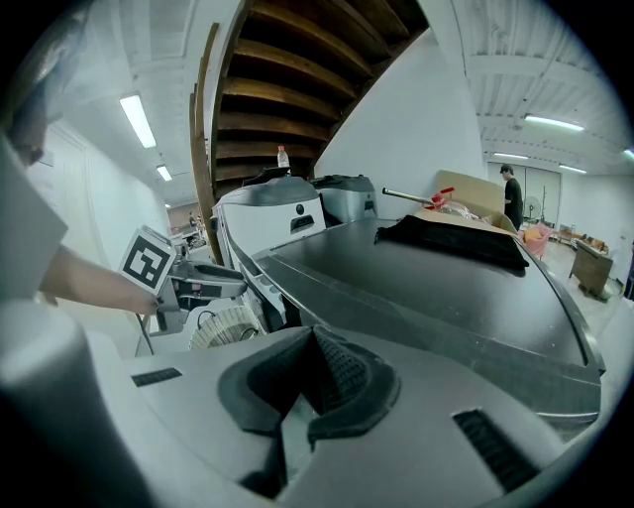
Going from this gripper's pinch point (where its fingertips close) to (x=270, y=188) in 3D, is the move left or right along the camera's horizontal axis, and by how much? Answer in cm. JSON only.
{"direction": "left", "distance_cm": 19.5}

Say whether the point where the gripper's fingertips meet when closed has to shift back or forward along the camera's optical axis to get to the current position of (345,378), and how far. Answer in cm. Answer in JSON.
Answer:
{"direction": "back", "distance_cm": 3.4}

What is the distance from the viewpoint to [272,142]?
1.282 metres

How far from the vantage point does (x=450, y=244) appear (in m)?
0.252

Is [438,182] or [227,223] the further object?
[438,182]

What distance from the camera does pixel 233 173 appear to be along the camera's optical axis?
1.310 meters

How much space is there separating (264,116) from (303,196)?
3.223ft

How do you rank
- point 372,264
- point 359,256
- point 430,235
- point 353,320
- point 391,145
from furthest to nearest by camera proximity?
point 391,145
point 430,235
point 359,256
point 372,264
point 353,320

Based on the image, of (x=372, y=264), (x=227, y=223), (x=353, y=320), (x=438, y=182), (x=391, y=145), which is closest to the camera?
(x=353, y=320)

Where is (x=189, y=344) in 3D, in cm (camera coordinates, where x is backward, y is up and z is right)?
(-54.3, -46.2, -63.8)

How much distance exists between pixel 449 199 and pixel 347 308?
856mm

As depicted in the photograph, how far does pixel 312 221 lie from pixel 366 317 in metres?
0.677

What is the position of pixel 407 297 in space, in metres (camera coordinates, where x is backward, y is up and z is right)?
(-0.155, -0.052, 0.105)

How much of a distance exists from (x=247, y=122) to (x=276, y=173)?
2.559ft

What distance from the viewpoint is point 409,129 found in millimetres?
943

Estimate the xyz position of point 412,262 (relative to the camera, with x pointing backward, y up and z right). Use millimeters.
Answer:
(-227, -16, 161)

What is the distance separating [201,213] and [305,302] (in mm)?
1579

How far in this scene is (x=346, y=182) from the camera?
3.434 ft

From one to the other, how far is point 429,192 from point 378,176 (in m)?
0.499

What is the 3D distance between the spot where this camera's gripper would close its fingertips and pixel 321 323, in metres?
0.040

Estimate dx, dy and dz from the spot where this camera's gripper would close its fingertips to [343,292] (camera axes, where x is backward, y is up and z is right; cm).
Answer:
(-7.6, 0.4, 4.0)

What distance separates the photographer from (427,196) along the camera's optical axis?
109.3 cm

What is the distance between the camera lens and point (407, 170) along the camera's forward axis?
111.7 cm

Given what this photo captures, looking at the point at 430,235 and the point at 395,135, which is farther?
the point at 395,135

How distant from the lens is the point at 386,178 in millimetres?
1272

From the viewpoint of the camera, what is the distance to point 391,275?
0.665 ft

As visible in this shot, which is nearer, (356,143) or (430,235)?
(430,235)
